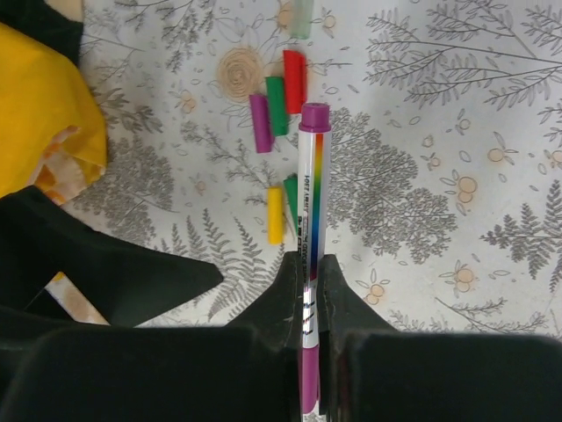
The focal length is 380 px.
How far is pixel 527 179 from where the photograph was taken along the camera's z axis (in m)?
0.213

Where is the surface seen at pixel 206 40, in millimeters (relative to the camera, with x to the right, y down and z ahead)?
(-55, -128, 292)

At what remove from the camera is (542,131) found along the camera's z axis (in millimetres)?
206

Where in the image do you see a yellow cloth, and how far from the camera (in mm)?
(10,105), 315 mm

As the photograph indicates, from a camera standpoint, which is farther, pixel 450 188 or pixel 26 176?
pixel 26 176

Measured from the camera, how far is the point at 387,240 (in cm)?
25.8

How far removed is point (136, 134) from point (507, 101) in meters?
0.286

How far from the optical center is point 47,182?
1.125 feet

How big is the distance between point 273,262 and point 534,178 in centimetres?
18.9

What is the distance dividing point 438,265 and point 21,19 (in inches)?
15.69

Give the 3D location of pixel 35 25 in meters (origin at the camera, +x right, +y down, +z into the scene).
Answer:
(-0.210, -0.160, 0.346)

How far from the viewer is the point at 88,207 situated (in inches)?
15.01

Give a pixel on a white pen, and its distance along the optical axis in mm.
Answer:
(313, 198), 121 mm

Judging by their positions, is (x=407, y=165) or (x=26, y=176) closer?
(x=407, y=165)

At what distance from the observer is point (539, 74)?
20.2cm

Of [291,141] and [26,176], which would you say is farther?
[26,176]

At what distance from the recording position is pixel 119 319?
241 mm

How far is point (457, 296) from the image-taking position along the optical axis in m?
0.243

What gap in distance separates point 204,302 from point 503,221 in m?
0.247
